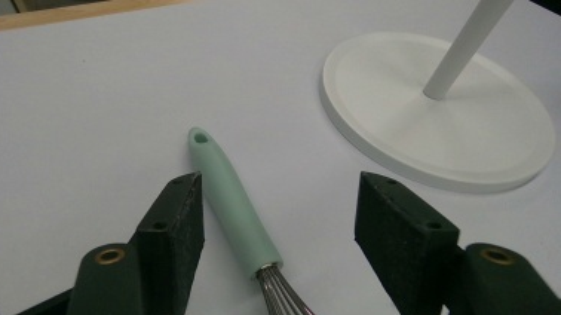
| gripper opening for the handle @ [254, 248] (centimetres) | 2.1 |
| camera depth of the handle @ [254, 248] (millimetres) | 174 |
